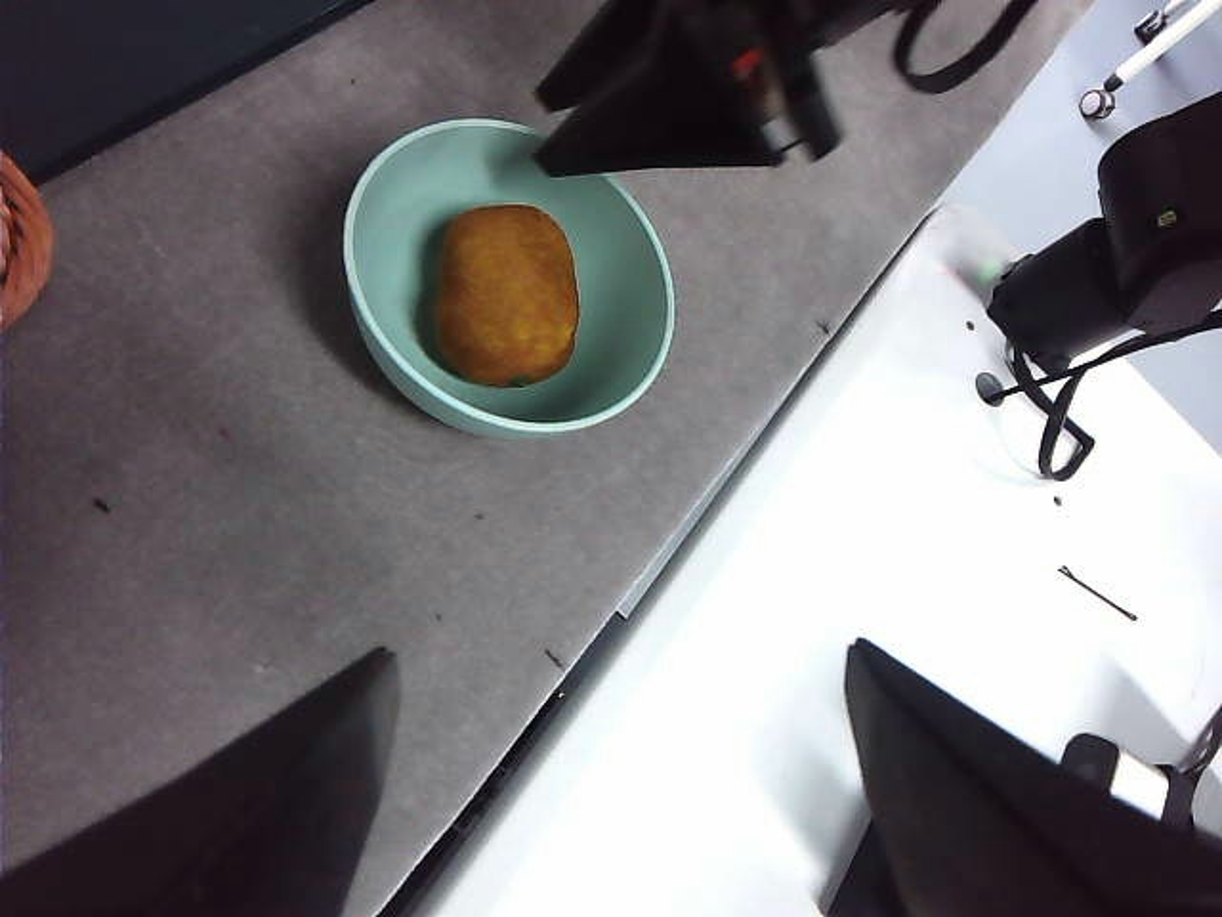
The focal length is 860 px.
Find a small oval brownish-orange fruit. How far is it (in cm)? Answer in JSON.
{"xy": [505, 295], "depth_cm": 31.0}
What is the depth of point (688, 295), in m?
0.406
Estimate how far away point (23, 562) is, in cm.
26.0
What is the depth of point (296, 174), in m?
0.338
